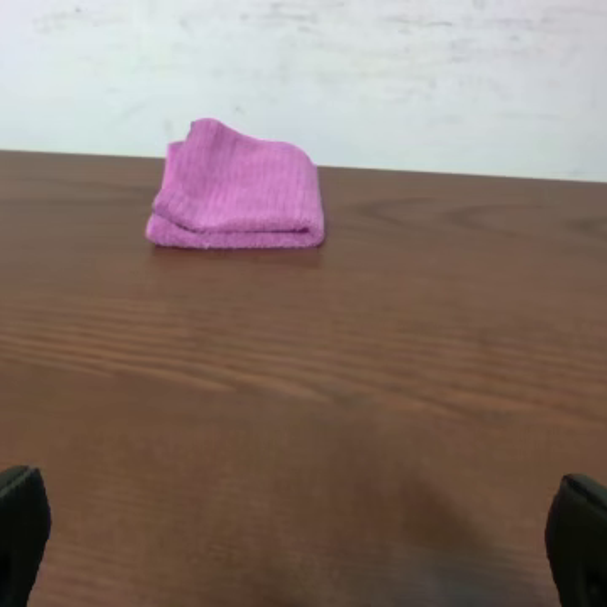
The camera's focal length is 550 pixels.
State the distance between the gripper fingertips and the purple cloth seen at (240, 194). Approximately 16.7 inches
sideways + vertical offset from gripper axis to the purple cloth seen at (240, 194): Left by 1.9 inches, down by 2.2 inches
